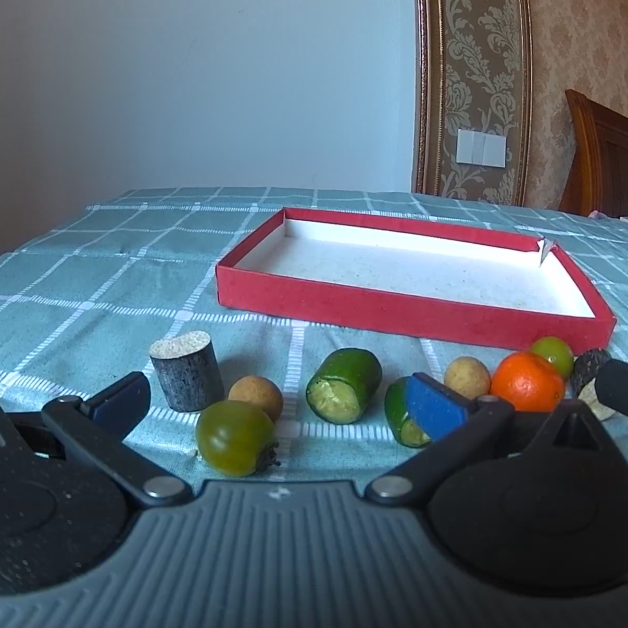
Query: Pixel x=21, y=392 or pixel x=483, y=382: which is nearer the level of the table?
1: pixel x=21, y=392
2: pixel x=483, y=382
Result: 1
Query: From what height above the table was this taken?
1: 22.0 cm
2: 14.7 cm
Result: 2
